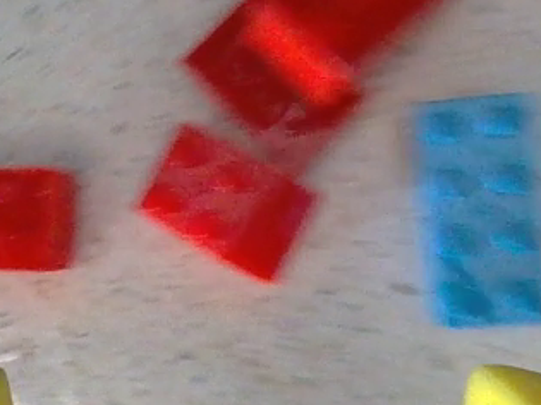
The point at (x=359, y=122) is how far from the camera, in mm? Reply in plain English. From the lens, the point at (x=359, y=122) is about 213 millimeters away.
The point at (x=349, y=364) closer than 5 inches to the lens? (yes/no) No.
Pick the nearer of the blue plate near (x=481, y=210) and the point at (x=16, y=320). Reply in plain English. Of the blue plate near (x=481, y=210) and the point at (x=16, y=320), the camera is closer to the blue plate near (x=481, y=210).
